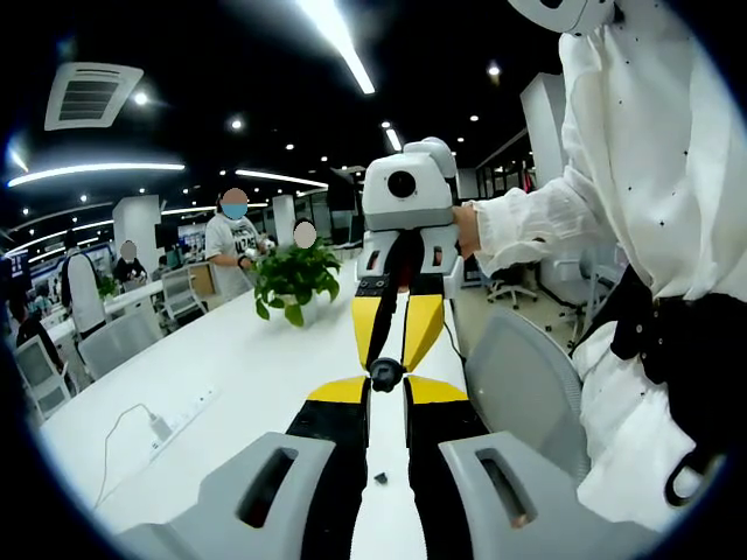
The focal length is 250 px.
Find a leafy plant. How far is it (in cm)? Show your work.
Location: (292, 273)
Opposite edges: (295, 324), (299, 247)
Span in the image = sqrt((299 - 295)^2 + (324 - 247)^2) = 77 px
Real span ≈ 26.7 cm
Distance = focal length * real span / span in the image = 250 * 26.7 / 77 = 86.7 cm
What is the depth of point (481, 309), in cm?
243.6
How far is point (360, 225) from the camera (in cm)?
228.5
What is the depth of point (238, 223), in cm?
158.0
